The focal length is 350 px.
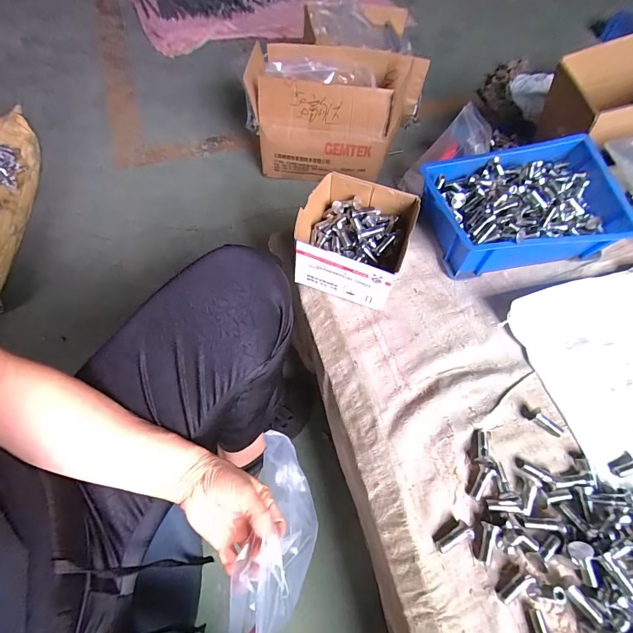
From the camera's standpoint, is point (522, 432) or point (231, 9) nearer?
point (522, 432)

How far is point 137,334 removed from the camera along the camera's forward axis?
14.28 inches

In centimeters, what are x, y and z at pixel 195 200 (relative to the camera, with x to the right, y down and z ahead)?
(-38.6, -36.9, 112.3)

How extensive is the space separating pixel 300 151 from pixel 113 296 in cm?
64.3

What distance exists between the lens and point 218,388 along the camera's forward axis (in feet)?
1.232

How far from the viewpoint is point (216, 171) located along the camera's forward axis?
115.1 centimetres

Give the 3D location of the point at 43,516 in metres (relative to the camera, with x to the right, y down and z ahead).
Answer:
(-0.217, 0.159, 0.281)

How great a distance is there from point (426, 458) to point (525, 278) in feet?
1.053

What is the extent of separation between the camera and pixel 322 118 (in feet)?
3.084

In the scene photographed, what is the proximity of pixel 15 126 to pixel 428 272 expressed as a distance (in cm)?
133.5

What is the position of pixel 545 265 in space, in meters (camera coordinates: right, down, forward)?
(0.352, -0.078, 0.544)

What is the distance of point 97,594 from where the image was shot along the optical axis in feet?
1.043

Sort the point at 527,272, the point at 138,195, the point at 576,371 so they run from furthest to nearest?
1. the point at 138,195
2. the point at 527,272
3. the point at 576,371

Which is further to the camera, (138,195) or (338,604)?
(138,195)

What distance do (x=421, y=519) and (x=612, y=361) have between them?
1.088 feet

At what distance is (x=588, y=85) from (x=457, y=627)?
114.6cm

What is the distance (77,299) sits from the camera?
855mm

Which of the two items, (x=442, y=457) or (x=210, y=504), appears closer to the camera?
(x=210, y=504)

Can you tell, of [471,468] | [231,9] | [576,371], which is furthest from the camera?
[231,9]

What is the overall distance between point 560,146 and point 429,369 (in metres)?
0.402

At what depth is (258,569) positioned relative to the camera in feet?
1.094

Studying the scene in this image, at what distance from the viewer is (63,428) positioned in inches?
11.89

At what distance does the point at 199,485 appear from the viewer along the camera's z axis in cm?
35.3
